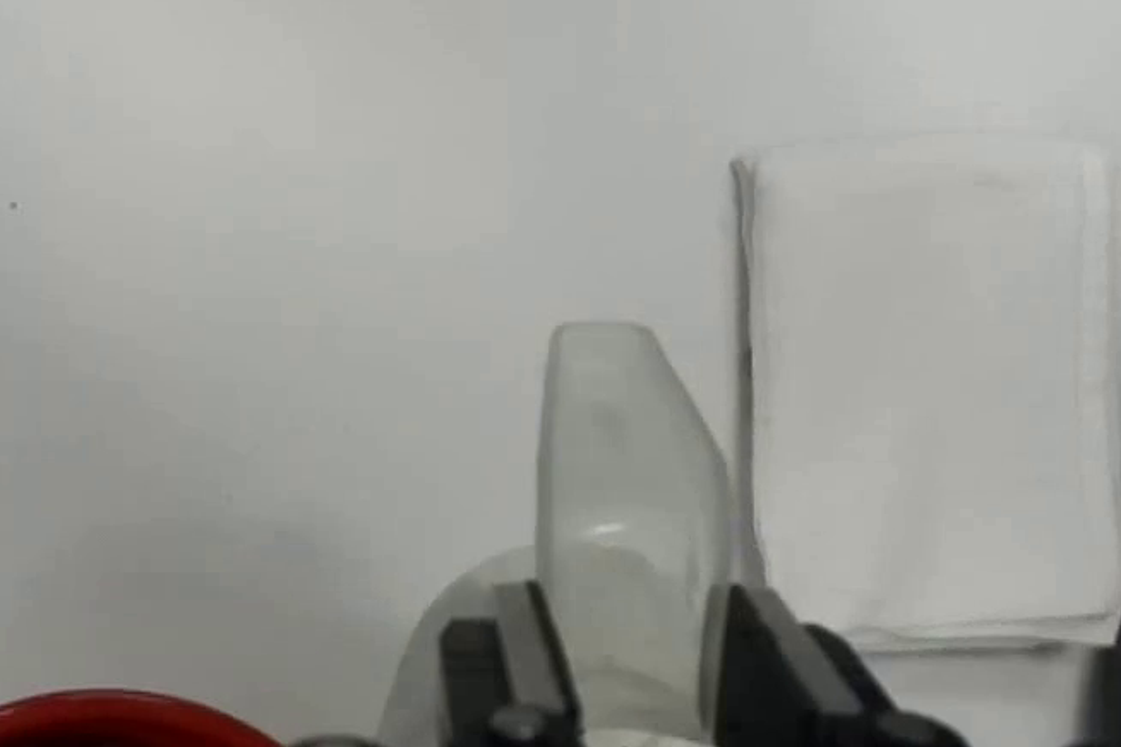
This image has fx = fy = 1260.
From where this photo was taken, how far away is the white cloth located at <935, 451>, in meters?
0.43 m

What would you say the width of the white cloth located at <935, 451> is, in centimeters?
13 cm

